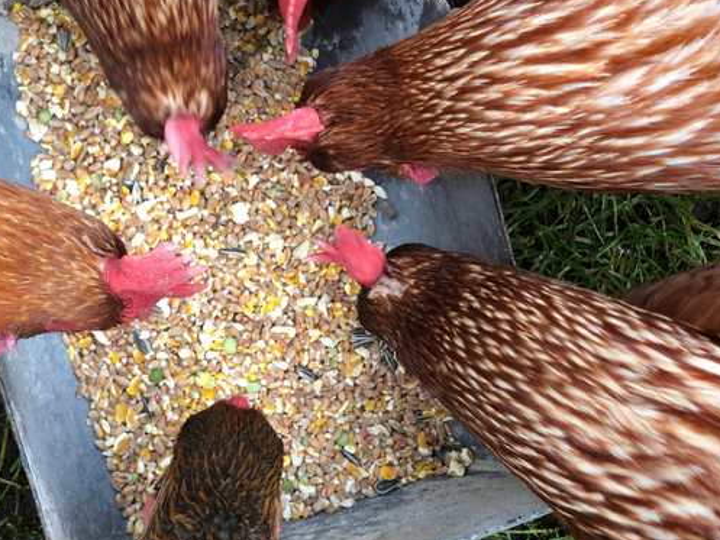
The length of the grain pile at [248, 275] is about 30.0 cm.
Edge to edge, the grain pile at [248, 275] spans 18.4 cm.
